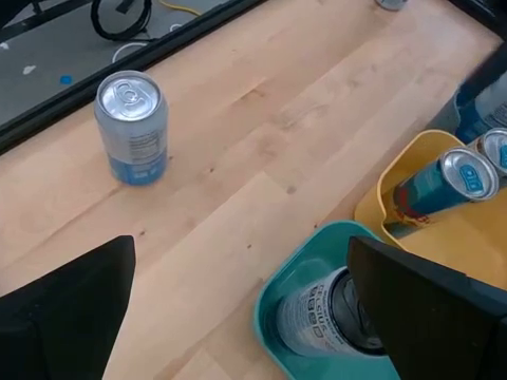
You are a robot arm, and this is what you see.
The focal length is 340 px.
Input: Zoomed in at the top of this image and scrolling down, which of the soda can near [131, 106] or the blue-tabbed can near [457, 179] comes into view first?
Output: The soda can
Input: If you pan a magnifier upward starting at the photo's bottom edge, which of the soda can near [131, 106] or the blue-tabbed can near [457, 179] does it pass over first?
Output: The blue-tabbed can
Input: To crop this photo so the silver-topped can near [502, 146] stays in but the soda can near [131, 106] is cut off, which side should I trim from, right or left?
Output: Left
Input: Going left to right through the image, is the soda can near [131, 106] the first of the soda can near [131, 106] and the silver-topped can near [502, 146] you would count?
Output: Yes
